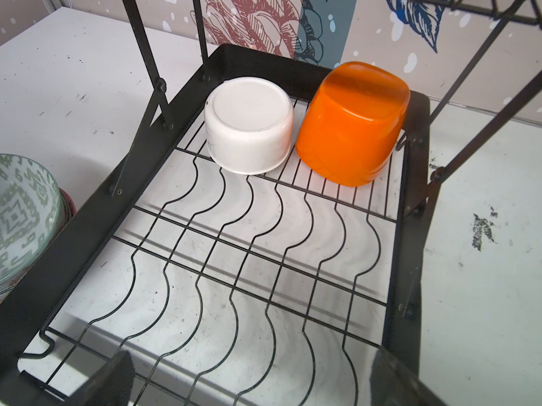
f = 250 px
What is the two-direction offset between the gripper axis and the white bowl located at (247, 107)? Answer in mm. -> The gripper should go 1 mm left and 66 mm up.
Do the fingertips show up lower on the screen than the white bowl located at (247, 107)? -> Yes.
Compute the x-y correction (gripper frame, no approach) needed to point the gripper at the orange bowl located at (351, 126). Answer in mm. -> Go 100 mm right and 53 mm up.
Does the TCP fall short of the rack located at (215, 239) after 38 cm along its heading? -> No.
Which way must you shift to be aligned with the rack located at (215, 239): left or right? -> Left, judging by the image.
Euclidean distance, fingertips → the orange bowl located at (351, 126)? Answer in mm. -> approx 226 mm
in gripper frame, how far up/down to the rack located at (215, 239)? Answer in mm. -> For the arm to point straight at the rack located at (215, 239), its up/down shift in the gripper's frame is 52 mm down.
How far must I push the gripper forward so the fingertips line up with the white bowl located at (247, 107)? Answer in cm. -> 23.8 cm forward.
